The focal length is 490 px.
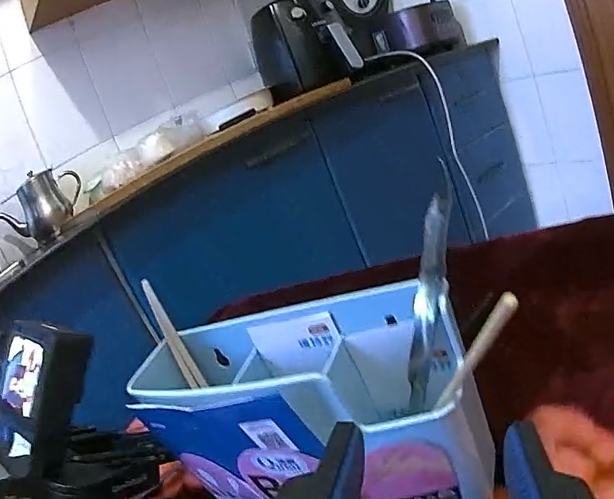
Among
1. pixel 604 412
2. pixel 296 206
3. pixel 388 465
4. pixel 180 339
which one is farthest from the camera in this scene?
pixel 296 206

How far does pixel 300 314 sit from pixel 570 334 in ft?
0.625

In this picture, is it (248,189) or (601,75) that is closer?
(248,189)

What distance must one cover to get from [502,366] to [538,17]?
4.241ft

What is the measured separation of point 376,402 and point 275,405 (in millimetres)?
90

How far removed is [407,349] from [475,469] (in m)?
0.073

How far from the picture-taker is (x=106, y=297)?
0.724m

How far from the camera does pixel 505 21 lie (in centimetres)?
128.8

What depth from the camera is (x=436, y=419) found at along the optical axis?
19.9cm

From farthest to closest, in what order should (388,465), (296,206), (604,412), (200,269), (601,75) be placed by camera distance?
(601,75) → (296,206) → (200,269) → (604,412) → (388,465)

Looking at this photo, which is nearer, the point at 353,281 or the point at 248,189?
the point at 353,281

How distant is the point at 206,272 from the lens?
0.834 meters

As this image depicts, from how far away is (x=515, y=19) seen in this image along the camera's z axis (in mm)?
1263

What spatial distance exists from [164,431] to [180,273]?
0.565 metres

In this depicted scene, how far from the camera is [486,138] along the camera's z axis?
4.440 feet

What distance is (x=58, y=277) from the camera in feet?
2.215

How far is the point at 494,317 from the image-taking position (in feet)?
0.507

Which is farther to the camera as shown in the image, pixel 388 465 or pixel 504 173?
pixel 504 173

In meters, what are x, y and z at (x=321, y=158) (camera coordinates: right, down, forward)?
(0.025, -0.185, 0.985)

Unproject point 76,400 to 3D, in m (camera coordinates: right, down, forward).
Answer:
(-0.139, 0.080, 0.253)

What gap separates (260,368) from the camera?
28.9cm

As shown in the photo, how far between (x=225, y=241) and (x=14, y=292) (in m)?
0.377

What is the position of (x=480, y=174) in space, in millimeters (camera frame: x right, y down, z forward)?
(488, -224, 1329)
